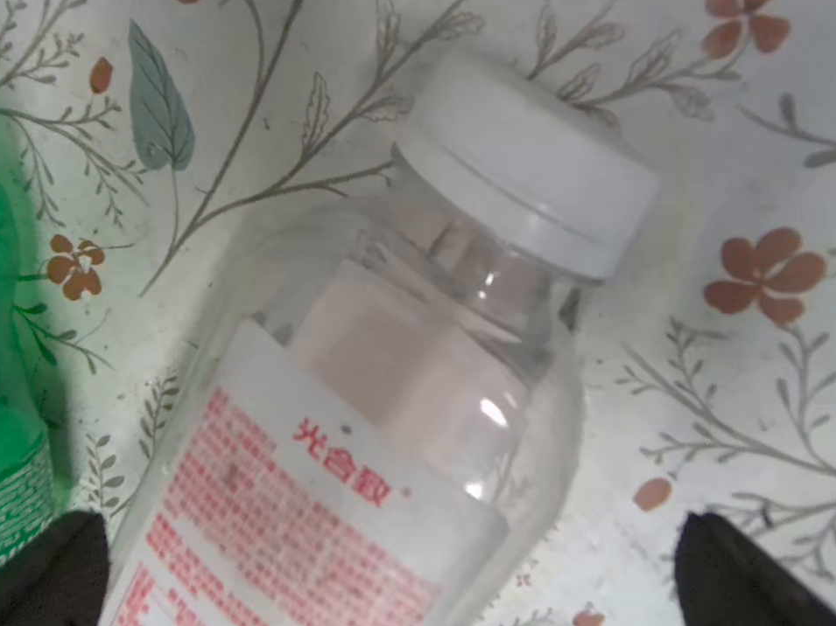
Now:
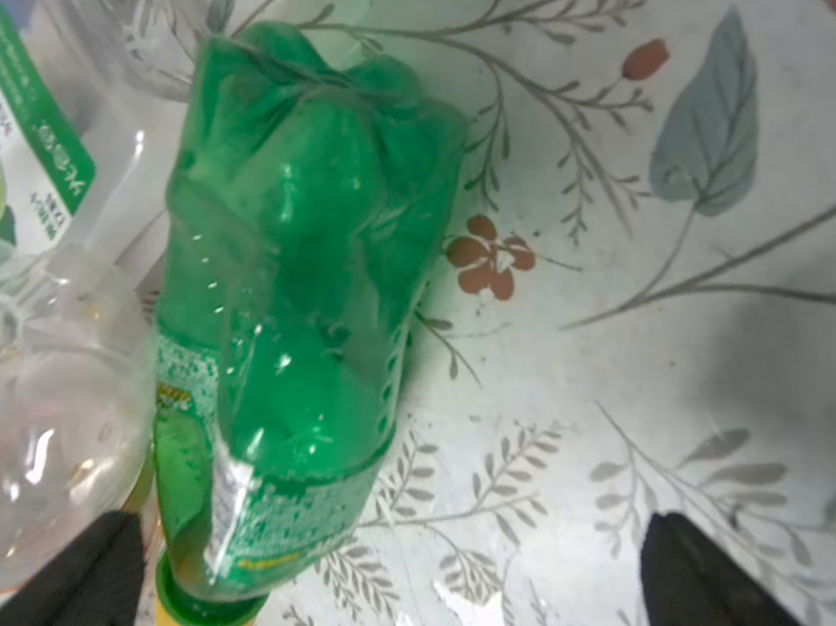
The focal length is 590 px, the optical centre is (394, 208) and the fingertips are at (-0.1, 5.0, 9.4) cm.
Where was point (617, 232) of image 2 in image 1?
[140, 206]
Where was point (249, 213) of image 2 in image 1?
out of view
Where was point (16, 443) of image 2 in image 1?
out of view
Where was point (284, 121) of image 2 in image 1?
out of view
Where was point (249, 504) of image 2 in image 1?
out of view
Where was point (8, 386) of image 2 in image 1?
out of view
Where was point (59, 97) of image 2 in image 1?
out of view
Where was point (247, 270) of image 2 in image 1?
out of view
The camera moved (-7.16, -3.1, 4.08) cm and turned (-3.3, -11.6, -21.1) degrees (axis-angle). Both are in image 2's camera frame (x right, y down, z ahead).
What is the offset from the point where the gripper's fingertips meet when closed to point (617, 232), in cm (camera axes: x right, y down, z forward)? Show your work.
Match in image 1: (140, 206)
Lens distortion: small
Without the rotation = (140, 206) rotated by (3.3, 11.6, 21.1) degrees = (291, 108)
Disparity in x = 291 - 617 = -326 px
Pixels from centre = 291 - 394 = -103 px
Depth = (focal length * move right - pixels from centre * move ahead) / disparity = (590 * (-7.16) - (-103) * 4.08) / (-326) = (-4224.4 - (-420.24)) / (-326) = -3804.16 / (-326) = 11.7 cm
Right of the camera = (x - centre x) * depth / focal length = (617 - 394) * 11.7 / 590 = 4.4 cm
Down from the camera = (y - centre y) * depth / focal length = (232 - 208) * 11.7 / 590 = 0.5 cm
Offset = (right, down, depth) - fingertips = (4.4, 0.5, 11.7) - (-0.1, 5.0, 9.4) = (4.5, -4.5, 2.3) cm
Would the fingertips close on that exact spot? no
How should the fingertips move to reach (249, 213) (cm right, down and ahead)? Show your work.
Match in image 1: out of view, so can't triangulate
Depth by eye: about 9.5 cm
Right of the camera = (x - centre x) * depth / focal length = (249 - 394) * 9.5 / 590 = -2.3 cm
Down from the camera = (y - centre y) * depth / focal length = (213 - 208) * 9.5 / 590 = 0.1 cm
Offset = (right, down, depth) - fingertips = (-2.3, 0.1, 9.5) - (-0.1, 5.0, 9.4) = (-2.2, -4.9, 0.1) cm
Would the fingertips close on that exact spot? no
